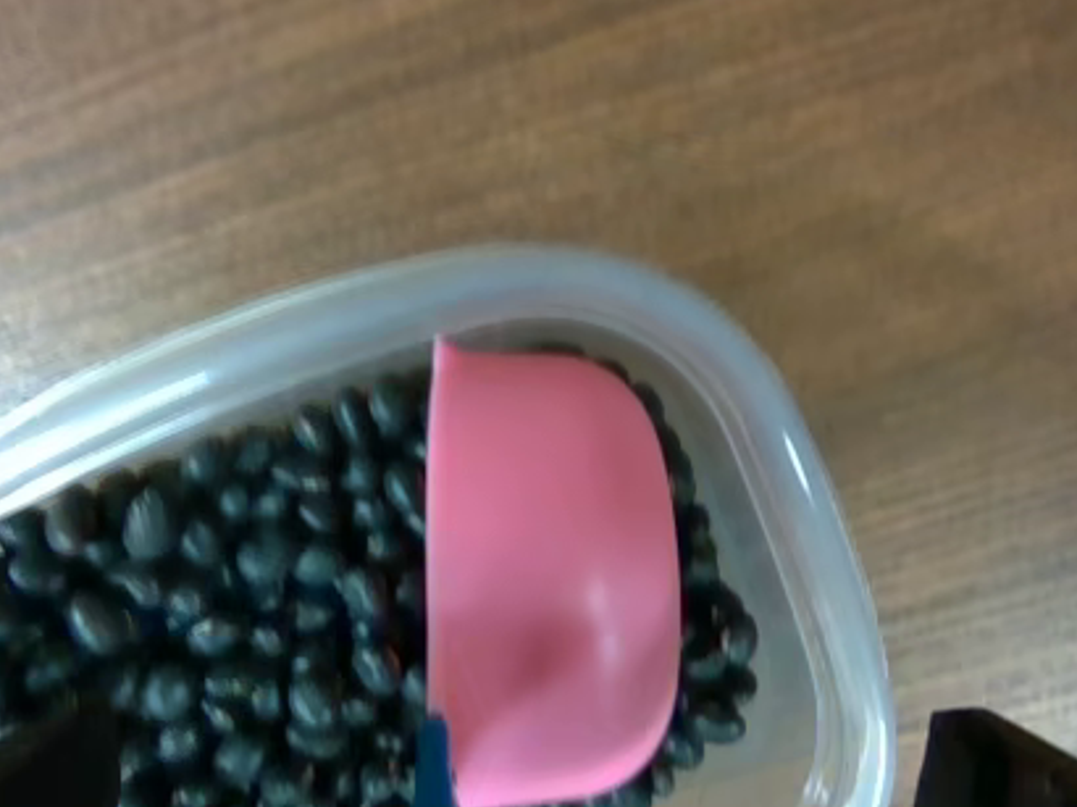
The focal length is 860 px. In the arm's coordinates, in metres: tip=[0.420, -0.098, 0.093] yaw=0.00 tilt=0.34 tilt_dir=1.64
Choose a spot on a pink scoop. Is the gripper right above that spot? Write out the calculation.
Pink scoop: pixel (550, 537)
Spot straight below the gripper: (536, 662)
Error right in the picture ~ 0.002 m
Error up in the picture ~ 0.018 m
Picture right, in the arm's axes = (cos(yaw), sin(yaw)) = (cos(0.00), sin(0.00)) = (1.000, 0.000)
Picture up, in the arm's axes = (-sin(yaw), cos(yaw)) = (0.000, 1.000)
Move = error right * picture right + error up * picture up = 0.002 * (1.000, 0.000) + 0.018 * (0.000, 1.000) = (0.002, 0.018) m
Goal = tip + move = (0.420, -0.098) + (0.002, 0.018) = (0.422, -0.080) m
Distance to move = sqrt(0.002**2 + 0.018**2) = 0.018 m
Lined up (within 0.02 m)? 0.018 < 0.02, so yes
